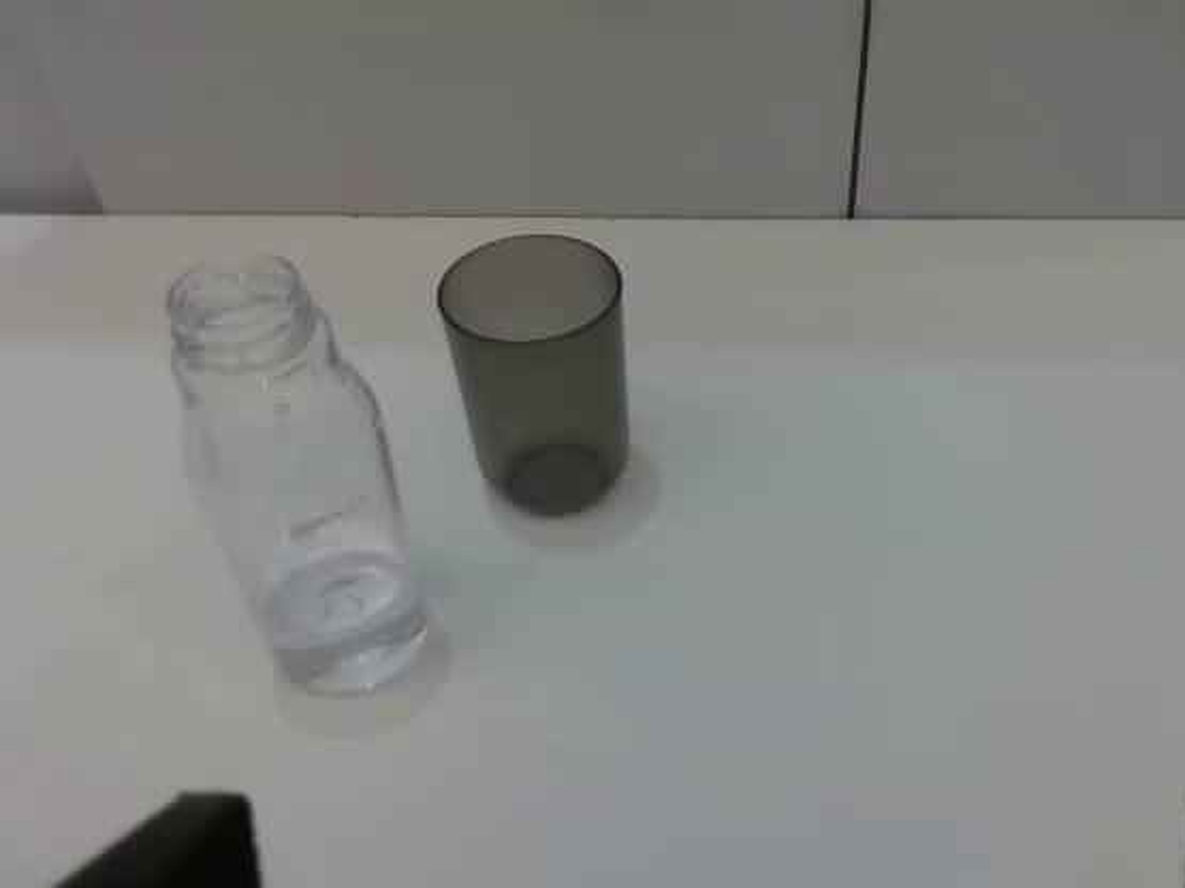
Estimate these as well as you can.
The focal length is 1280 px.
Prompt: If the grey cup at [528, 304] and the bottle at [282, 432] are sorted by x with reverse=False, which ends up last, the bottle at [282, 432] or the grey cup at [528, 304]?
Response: the grey cup

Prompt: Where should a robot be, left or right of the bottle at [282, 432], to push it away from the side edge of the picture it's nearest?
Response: left

